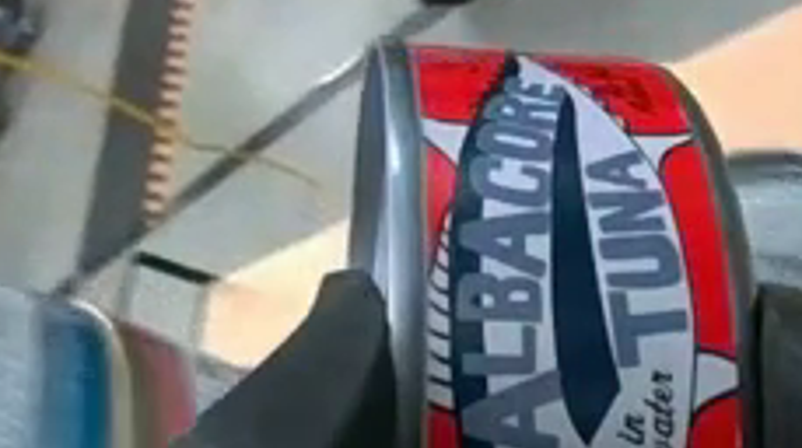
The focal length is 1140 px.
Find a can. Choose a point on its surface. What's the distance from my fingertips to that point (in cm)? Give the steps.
Where the fingertips would meet: at (576, 335), depth ≈ 10.9 cm
Can: at (544, 236), depth ≈ 9.8 cm
Forward = object depth − fingertip depth = 9.8 − 10.9 = -1.1 cm
Right of the fingertips ≈ -0.4 cm
Down from the fingertips ≈ -1.0 cm
Total distance = √(forward² + right² + down²) = √((-1.1)² + (-0.4)² + (-1.0)²) = 1.5 cm
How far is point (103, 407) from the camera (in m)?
0.166
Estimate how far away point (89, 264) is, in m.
3.431
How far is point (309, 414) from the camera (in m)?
0.078
